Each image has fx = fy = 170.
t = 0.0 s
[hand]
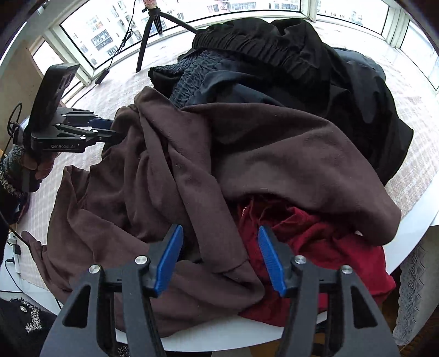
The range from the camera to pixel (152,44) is 15.5 in.
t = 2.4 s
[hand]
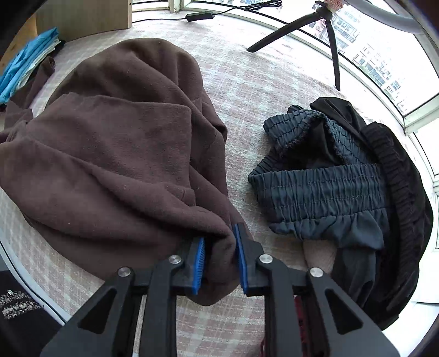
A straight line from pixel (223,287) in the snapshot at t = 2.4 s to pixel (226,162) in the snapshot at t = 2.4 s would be 5.6 in long.
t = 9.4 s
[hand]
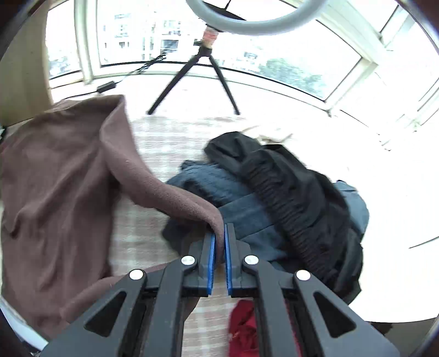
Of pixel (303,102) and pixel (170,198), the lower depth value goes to pixel (170,198).
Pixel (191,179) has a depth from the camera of 7.9 in.
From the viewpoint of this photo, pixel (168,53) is 13.8 in away.
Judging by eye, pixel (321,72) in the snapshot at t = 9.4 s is 16.6 in from the camera.
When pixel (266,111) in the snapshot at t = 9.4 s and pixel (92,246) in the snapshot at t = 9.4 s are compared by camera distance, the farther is pixel (266,111) in the snapshot at t = 9.4 s.
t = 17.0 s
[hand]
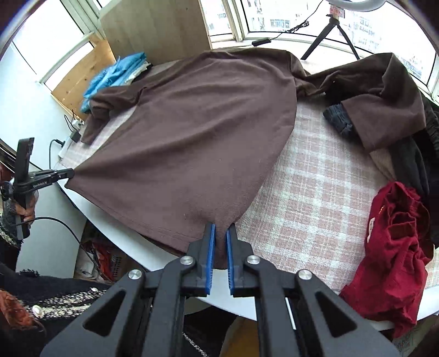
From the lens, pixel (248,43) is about 17.8 in away.
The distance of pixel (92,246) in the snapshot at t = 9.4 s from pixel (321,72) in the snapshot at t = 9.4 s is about 30.2 in.
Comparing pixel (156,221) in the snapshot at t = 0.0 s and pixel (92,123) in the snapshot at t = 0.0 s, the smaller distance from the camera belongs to pixel (156,221) in the snapshot at t = 0.0 s.
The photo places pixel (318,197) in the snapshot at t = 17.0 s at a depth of 7.9 in.
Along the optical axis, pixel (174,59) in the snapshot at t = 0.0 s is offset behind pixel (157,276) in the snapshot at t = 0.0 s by 10.4 in.
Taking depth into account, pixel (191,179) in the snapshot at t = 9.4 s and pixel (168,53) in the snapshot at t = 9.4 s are 15.7 in apart.
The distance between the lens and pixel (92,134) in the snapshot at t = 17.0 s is 17.0 in.
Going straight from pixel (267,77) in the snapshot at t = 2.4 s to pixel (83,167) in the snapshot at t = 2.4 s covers 11.5 in.
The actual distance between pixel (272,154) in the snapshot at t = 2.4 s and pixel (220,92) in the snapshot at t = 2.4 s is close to 4.8 in.
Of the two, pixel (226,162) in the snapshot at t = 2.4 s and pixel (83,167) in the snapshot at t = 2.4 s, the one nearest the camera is pixel (83,167) in the snapshot at t = 2.4 s.
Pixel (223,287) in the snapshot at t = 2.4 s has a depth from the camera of 3.9 in.
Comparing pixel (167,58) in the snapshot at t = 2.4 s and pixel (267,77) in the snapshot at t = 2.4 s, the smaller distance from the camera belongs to pixel (167,58) in the snapshot at t = 2.4 s.
